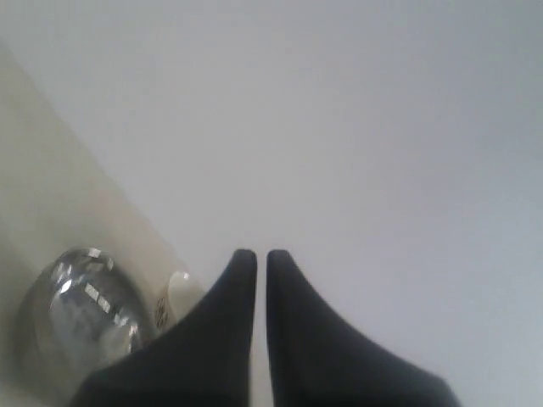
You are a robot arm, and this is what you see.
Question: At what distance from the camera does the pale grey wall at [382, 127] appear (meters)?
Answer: Approx. 0.613 m

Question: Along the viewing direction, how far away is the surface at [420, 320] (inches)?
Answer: Approx. 28.6 in

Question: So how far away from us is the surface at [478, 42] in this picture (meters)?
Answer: Approx. 0.560 m

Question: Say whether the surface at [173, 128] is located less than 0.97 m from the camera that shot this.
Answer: Yep

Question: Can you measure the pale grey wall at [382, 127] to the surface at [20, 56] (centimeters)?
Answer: Approx. 52.9 cm

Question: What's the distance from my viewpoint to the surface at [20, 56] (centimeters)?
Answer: Approx. 60.1 cm

